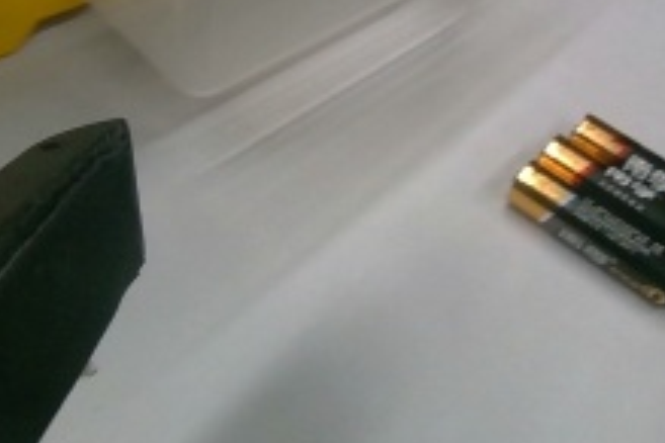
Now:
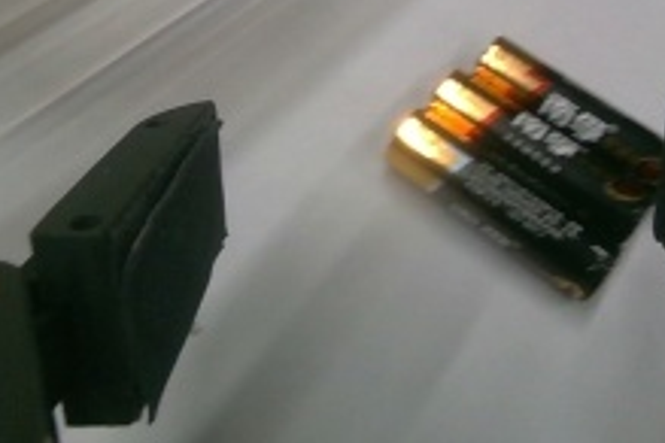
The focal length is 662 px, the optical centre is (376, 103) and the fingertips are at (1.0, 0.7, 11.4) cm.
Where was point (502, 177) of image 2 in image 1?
[601, 208]
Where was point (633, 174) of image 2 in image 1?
out of view
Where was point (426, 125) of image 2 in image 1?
[539, 171]
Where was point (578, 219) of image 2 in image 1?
[661, 241]
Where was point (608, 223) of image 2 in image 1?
out of view
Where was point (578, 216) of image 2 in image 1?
[661, 240]
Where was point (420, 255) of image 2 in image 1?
[536, 268]
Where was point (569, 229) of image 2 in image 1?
[655, 247]
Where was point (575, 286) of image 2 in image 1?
[661, 293]
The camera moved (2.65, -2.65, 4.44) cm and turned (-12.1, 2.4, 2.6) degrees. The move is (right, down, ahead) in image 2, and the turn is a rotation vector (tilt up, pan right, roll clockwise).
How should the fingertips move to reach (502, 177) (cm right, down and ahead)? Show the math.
Same point in image 1: (601, 208)
Lens distortion: small
Without the rotation = (601, 208) rotated by (12.1, -2.4, -2.6) degrees = (570, 57)
Shift in y = 57 - 177 = -120 px
Pixels from centre = 57 - 103 = -46 px
Depth = (focal length * move down - pixels from centre * move ahead) / shift = (662 * (-2.65) - (-46) * 4.44) / (-120) = (-1754.3 - (-204.24)) / (-120) = -1550.06 / (-120) = 12.9 cm
Right of the camera = (x - centre x) * depth / focal length = (502 - 376) * 12.9 / 662 = 2.5 cm
Down from the camera = (y - centre y) * depth / focal length = (177 - 103) * 12.9 / 662 = 1.4 cm
Offset = (right, down, depth) - fingertips = (2.5, 1.4, 12.9) - (1.0, 0.7, 11.4) = (1.5, 0.7, 1.5) cm
Would the fingertips close on that exact spot? maybe
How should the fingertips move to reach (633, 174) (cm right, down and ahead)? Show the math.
Same point in image 1: out of view, so can't triangulate
Depth by eye ~ 13.6 cm
Right of the camera = (x - centre x) * depth / focal length = (633 - 376) * 13.6 / 662 = 5.3 cm
Down from the camera = (y - centre y) * depth / focal length = (174 - 103) * 13.6 / 662 = 1.5 cm
Offset = (right, down, depth) - fingertips = (5.3, 1.5, 13.6) - (1.0, 0.7, 11.4) = (4.3, 0.8, 2.2) cm
Would the fingertips close on that exact spot? no
